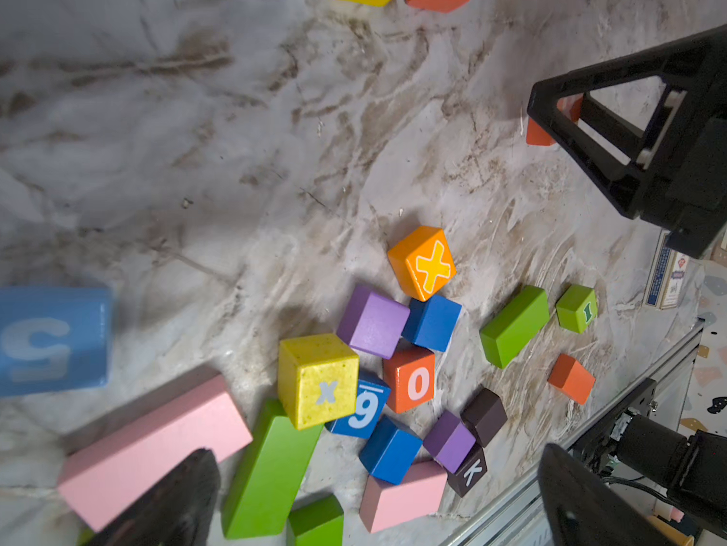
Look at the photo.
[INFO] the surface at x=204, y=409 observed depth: 5.3 in
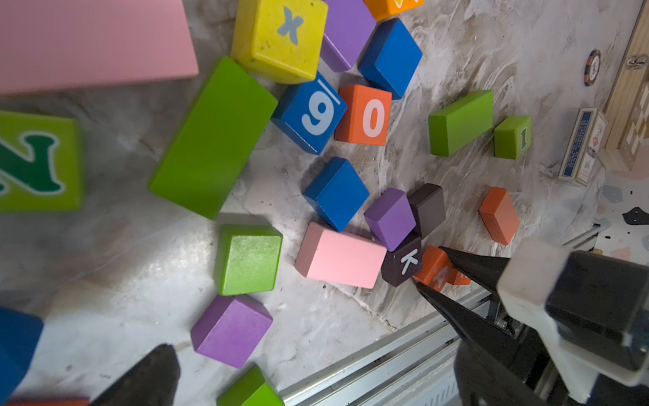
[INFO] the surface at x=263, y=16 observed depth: 4.0 in
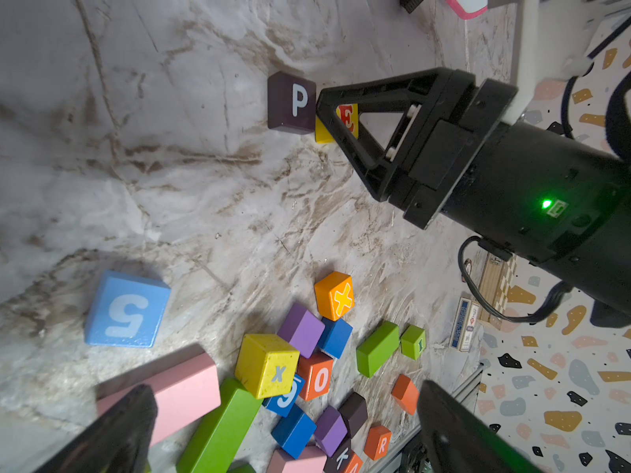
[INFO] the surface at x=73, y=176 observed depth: 4.3 in
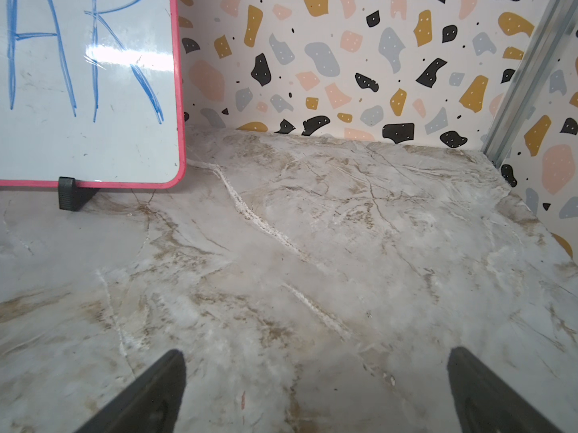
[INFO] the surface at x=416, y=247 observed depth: 10.4 in
